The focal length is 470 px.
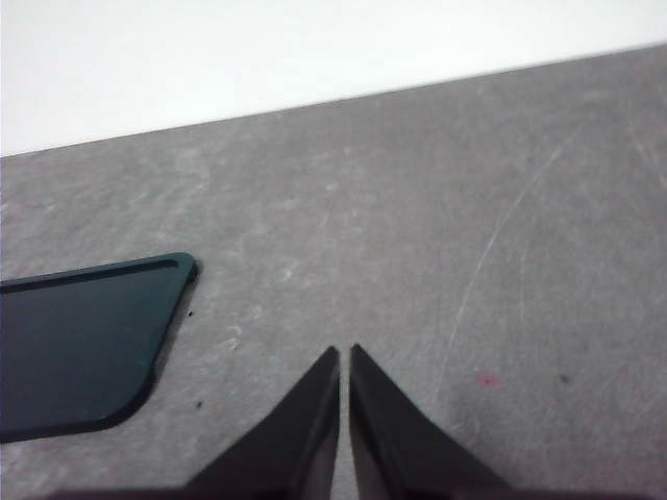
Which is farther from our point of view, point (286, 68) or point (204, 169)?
point (286, 68)

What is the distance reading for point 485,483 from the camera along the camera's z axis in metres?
0.067

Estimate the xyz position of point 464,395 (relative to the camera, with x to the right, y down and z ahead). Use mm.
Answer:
(63, 75, 241)

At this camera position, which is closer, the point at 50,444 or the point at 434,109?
the point at 50,444

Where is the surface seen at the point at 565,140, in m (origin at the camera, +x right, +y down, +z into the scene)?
(0.213, -0.104, 0.451)

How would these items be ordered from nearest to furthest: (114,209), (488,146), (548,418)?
(548,418) < (488,146) < (114,209)

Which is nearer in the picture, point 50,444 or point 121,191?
point 50,444

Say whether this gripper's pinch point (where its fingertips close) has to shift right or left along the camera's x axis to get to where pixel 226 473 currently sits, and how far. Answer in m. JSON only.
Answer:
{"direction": "left", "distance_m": 0.018}

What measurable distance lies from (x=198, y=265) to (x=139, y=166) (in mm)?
285

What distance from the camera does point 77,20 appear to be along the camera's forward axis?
638 mm

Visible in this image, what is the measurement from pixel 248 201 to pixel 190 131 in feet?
0.925

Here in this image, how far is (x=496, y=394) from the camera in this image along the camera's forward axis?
0.238m

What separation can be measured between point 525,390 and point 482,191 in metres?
0.207

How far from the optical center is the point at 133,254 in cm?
42.1

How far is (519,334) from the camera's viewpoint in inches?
10.51

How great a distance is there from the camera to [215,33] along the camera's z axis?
2.109 ft

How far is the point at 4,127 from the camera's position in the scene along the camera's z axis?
72.6 cm

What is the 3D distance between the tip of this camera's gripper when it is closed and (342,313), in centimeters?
18.5

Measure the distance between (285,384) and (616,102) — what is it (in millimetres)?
462

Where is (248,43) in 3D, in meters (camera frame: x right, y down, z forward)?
(-0.128, -0.283, 0.649)

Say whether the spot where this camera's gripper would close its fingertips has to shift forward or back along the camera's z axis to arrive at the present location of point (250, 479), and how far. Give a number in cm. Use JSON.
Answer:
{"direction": "back", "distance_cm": 5.5}

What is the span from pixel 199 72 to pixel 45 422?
1.756ft

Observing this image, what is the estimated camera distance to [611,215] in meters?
0.342

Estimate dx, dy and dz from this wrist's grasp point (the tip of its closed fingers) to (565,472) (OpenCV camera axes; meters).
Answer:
(0.094, 0.066, 0.078)

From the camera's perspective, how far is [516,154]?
446 mm

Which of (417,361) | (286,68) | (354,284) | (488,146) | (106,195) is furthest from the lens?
(286,68)

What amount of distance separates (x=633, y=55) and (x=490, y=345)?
549 millimetres
